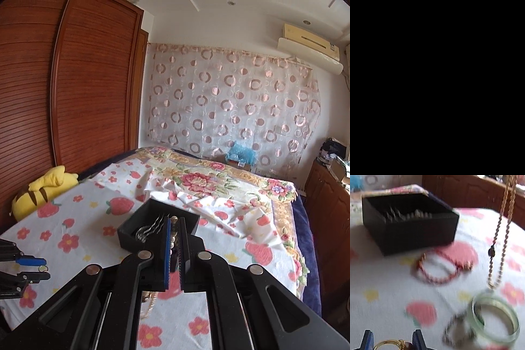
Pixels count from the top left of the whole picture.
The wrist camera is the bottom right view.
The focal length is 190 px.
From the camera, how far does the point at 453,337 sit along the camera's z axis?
180 millimetres

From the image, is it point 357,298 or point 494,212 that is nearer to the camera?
point 357,298

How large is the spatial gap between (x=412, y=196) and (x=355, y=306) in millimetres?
260

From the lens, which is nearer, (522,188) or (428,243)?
(428,243)

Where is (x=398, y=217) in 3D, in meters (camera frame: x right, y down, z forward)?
(-0.071, -0.087, 0.344)

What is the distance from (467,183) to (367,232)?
1.636m

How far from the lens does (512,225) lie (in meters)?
0.492

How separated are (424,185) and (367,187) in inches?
29.09

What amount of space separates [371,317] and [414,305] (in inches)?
1.98

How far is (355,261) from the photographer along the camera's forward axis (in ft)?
0.801

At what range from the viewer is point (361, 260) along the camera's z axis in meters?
0.250

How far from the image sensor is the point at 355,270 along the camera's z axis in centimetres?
22.9

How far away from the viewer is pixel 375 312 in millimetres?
184

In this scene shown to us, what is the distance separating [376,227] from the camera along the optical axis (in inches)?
10.65

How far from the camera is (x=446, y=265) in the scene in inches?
10.86

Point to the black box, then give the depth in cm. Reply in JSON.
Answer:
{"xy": [409, 222], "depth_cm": 25.2}

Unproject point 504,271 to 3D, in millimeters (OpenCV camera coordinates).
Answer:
(112, 12, 296)

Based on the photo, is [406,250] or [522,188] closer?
[406,250]
